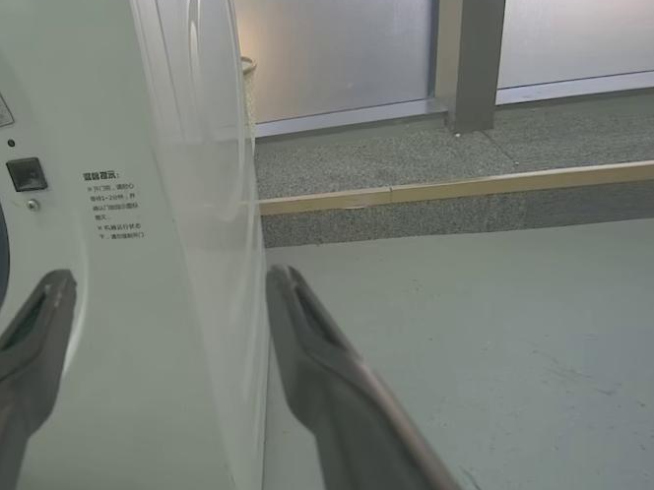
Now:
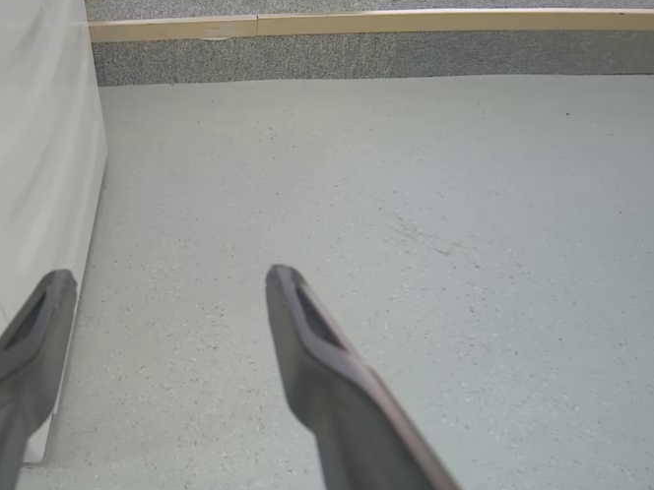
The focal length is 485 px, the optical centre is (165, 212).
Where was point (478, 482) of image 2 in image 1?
out of view
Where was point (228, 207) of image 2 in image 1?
[386, 351]
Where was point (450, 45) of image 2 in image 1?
[579, 198]
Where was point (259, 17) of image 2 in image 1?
[392, 187]
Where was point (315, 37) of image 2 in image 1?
[445, 200]
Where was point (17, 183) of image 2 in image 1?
[242, 329]
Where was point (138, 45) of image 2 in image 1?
[288, 215]
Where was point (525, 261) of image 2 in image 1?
out of view
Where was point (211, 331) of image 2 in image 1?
hidden
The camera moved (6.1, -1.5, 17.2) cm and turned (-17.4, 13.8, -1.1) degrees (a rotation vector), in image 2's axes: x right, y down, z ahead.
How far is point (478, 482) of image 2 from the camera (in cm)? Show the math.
Match in image 1: out of view, so can't triangulate
Depth by eye ≈ 41.0 cm
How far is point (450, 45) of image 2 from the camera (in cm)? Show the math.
Match in image 1: (579, 198)
Lens distortion: too large to triangulate
Depth by eye ≈ 82.2 cm
